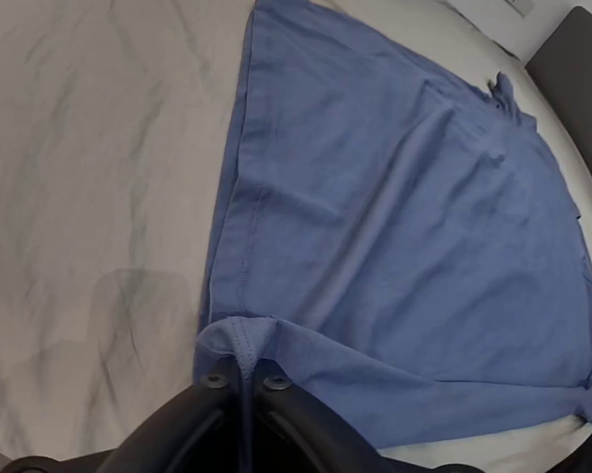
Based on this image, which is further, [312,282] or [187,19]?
[187,19]

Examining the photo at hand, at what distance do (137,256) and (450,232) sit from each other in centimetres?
23.2

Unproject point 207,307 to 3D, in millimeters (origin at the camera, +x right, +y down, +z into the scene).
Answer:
(-45, 37, 148)

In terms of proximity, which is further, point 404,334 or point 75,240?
point 404,334

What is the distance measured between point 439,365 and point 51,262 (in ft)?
0.818

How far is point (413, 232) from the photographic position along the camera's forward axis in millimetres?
219

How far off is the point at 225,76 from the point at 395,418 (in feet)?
0.920

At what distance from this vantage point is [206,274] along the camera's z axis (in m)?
0.155

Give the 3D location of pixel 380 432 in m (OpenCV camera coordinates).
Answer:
(0.055, 0.118, 0.156)

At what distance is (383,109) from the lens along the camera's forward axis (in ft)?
0.906

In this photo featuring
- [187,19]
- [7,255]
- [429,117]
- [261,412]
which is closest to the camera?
[261,412]

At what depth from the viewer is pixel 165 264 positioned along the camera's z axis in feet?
0.488

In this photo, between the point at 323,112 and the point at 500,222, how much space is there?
21.7 cm

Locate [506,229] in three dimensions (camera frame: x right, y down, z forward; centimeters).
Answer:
(22.8, -0.6, 27.8)

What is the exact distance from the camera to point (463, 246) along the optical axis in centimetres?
23.7

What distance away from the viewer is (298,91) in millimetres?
242

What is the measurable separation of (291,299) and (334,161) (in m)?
0.110

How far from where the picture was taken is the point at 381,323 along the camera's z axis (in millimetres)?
178

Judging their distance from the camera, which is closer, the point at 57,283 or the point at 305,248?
the point at 57,283

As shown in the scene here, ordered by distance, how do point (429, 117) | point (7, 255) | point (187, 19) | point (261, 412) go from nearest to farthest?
point (261, 412) < point (7, 255) < point (187, 19) < point (429, 117)

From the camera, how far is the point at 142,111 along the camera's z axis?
0.182 m

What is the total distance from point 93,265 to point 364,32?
42.6 cm

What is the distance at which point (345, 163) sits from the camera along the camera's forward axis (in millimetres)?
221
